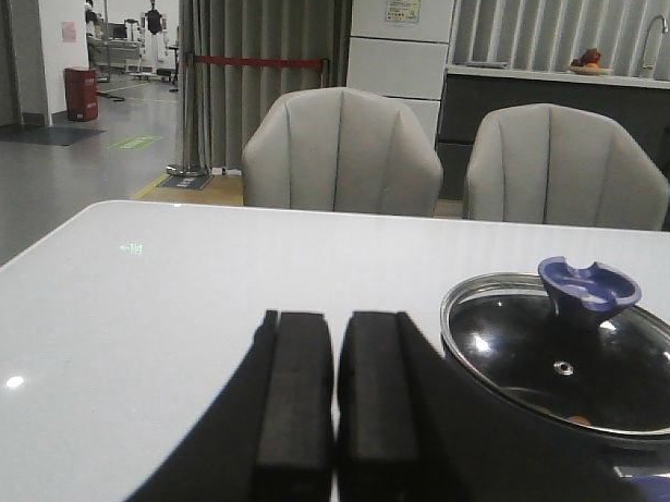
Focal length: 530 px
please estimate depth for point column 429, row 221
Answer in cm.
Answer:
89.0 centimetres
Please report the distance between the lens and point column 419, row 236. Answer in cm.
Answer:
81.3 centimetres
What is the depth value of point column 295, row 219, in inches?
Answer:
33.3 inches
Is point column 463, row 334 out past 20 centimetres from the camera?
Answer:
Yes
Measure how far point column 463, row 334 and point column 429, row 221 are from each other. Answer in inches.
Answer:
21.4 inches
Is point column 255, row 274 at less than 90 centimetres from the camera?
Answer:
Yes
